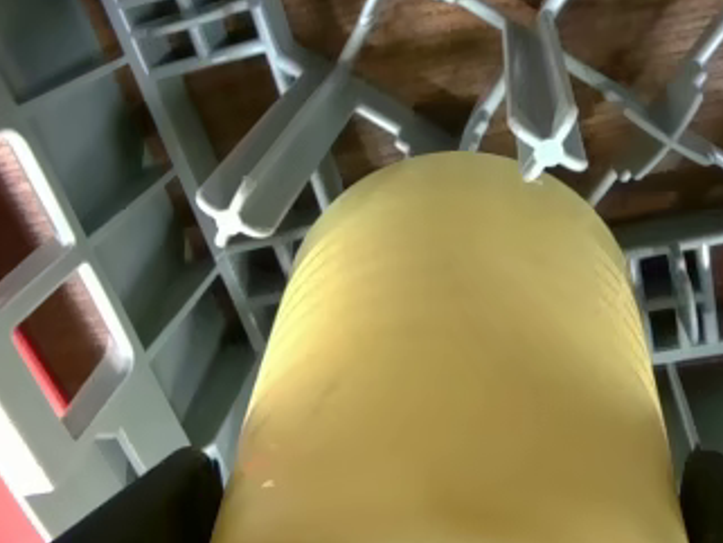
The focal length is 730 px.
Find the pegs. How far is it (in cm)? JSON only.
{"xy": [532, 107], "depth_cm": 11.3}
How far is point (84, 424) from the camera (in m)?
0.15
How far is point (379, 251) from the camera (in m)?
0.10
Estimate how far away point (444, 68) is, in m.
0.19
